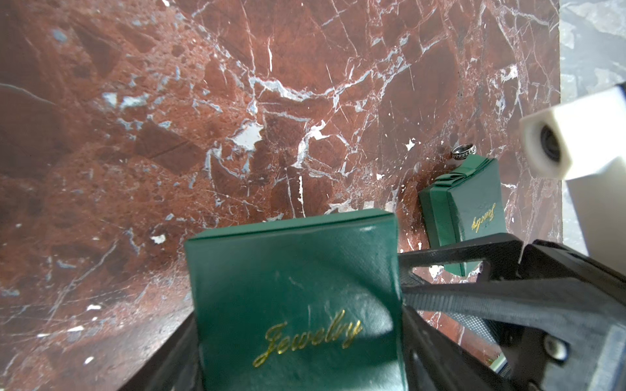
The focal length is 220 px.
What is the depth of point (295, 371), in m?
0.086
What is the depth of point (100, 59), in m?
0.111
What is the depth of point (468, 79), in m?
0.261
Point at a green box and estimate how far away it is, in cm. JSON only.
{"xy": [296, 284], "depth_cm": 8.6}
